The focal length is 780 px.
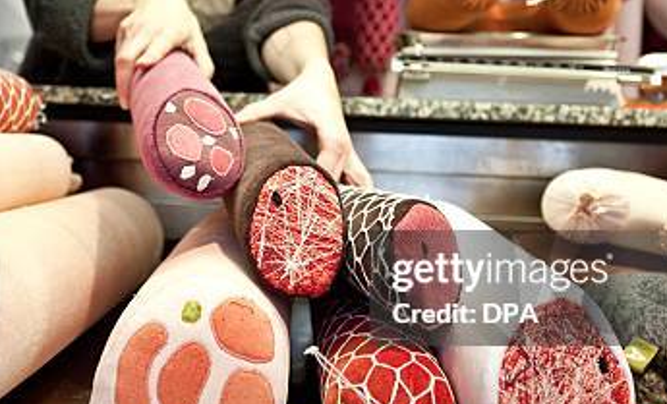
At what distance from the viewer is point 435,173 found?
51.9 inches

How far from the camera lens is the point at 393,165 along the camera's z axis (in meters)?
1.31

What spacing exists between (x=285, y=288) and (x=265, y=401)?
95 millimetres

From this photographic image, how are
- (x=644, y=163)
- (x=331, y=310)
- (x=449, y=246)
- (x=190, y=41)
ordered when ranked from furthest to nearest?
(x=644, y=163) > (x=190, y=41) > (x=331, y=310) > (x=449, y=246)

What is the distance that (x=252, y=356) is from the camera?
610 mm

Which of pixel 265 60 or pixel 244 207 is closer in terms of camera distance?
pixel 244 207

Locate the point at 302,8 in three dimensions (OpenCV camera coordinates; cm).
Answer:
(-5, -33, 133)

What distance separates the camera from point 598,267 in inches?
26.6

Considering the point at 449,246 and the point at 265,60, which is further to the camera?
the point at 265,60

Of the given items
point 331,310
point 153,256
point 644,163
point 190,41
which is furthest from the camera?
point 644,163

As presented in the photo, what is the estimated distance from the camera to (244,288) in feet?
2.14

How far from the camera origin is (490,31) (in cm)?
134

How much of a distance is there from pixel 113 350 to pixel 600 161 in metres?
0.94

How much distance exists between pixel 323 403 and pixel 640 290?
29 cm

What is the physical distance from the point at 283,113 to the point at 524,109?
0.43 meters

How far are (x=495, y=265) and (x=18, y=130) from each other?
678 millimetres

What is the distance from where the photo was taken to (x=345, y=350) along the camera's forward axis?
679 millimetres

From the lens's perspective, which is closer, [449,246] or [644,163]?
[449,246]

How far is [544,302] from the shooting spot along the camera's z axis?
0.63 metres

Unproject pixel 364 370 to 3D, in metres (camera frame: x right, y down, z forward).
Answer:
(0.02, 0.14, 0.65)

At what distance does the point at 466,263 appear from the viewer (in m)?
0.63

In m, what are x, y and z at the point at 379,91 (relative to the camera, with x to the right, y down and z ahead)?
(0.12, -0.29, 2.05)

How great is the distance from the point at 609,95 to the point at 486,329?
0.83m
